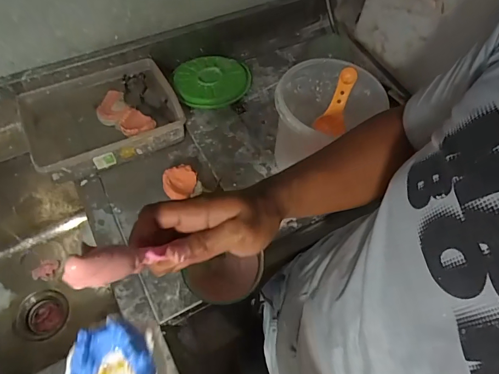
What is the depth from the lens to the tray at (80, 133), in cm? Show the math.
Edges: (27, 142), (178, 99)
Actual size across the view ≈ 30.7 cm
Size in the image = √((178 − 27)² + (142 − 99)²) = 157 px
Focal length ≈ 360 px
Distance = focal length × actual size ÷ size in the image = 360 × 30.7 ÷ 157 = 70.4 cm
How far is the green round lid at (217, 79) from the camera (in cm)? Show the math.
Edges: (172, 82), (251, 82)
Actual size across the view ≈ 17.1 cm
Size in the image = 251 − 172 = 79 px
Distance = focal length × actual size ÷ size in the image = 360 × 17.1 ÷ 79 = 77.9 cm
